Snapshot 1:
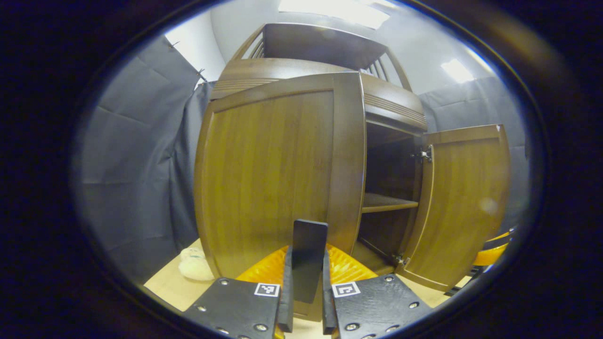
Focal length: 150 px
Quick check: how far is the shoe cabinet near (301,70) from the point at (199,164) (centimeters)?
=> 22 cm.
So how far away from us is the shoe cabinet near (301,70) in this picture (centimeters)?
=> 19 cm.
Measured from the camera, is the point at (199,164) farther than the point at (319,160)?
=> Yes.
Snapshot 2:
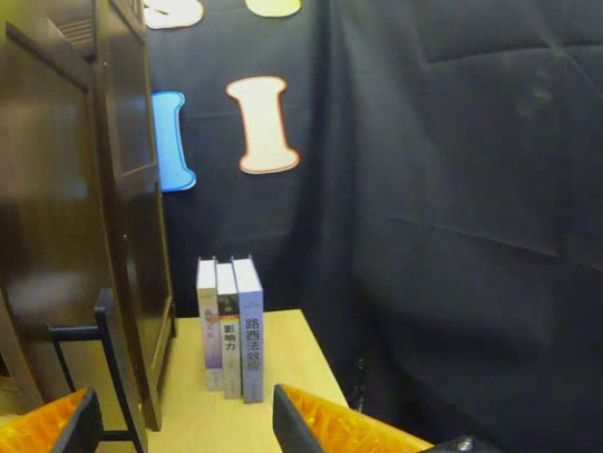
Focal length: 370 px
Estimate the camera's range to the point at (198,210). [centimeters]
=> 89 cm.
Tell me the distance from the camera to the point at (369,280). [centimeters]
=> 93 cm.
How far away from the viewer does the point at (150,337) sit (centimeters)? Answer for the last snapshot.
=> 46 cm.
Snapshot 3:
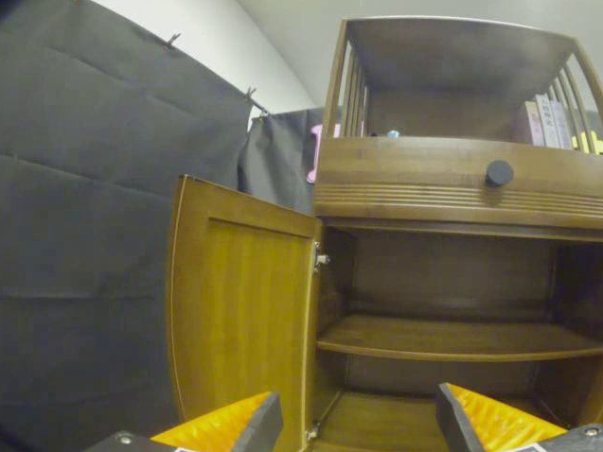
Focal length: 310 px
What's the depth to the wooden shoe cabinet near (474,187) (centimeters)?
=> 34 cm.
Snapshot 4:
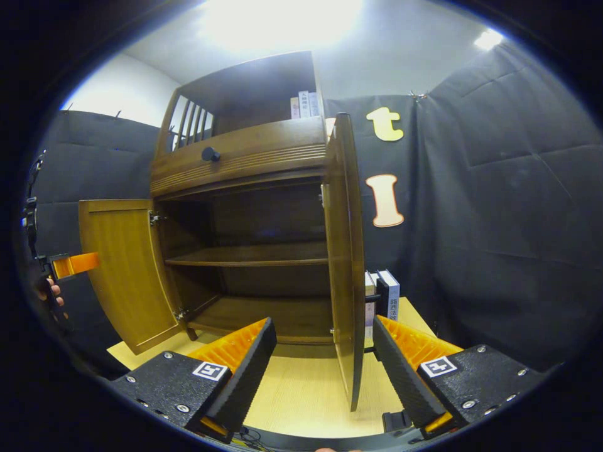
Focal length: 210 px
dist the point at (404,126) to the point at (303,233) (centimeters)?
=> 92 cm.
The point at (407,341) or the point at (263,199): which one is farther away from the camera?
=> The point at (263,199).
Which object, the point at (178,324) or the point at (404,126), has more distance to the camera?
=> The point at (404,126).
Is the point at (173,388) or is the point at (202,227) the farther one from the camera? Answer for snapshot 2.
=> The point at (202,227).
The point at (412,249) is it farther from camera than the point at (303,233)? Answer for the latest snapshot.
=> Yes.
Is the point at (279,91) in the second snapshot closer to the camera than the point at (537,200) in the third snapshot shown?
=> No.
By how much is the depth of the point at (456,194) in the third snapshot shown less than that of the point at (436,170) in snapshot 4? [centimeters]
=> 46 cm.
